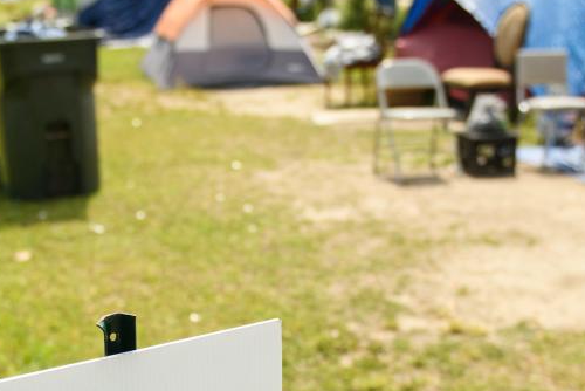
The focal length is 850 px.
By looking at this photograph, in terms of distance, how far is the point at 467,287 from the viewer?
5527mm

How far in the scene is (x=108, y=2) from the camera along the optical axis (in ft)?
65.7

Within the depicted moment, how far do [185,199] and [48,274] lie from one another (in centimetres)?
206

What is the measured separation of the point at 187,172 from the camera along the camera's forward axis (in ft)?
27.9

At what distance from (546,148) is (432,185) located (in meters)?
1.48

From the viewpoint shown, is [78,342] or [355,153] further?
[355,153]

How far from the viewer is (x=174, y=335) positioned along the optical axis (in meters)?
4.74

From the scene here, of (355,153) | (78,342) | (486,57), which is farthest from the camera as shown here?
(486,57)

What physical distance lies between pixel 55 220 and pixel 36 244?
60cm

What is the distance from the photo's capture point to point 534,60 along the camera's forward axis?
9.30m

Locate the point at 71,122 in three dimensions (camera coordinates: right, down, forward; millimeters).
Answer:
(-1846, -599, 7265)

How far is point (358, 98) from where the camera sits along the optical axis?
12.9 metres

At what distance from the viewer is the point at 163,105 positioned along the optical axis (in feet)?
39.7

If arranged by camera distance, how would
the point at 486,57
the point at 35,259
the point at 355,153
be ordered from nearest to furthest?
the point at 35,259 < the point at 355,153 < the point at 486,57

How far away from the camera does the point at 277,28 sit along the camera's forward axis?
14079 millimetres

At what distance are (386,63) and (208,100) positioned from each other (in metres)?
4.49

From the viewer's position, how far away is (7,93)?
6.96 metres

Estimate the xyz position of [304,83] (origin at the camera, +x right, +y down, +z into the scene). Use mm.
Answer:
(203, -1800, 14252)

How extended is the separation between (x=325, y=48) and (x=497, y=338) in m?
14.1

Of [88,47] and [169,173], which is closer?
[88,47]

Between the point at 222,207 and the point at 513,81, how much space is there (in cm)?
500

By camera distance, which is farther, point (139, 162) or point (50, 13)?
point (50, 13)

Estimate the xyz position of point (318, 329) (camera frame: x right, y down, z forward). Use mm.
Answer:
(151, 770, 4839)
